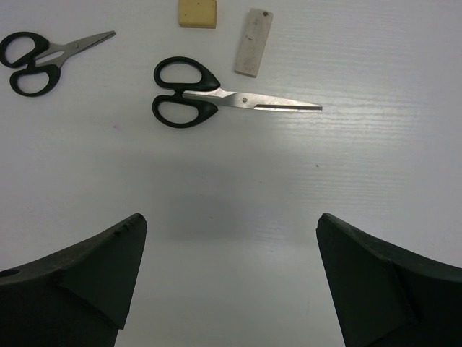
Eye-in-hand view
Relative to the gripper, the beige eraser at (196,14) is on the left.
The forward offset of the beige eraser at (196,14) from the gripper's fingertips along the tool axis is 0.185 m.
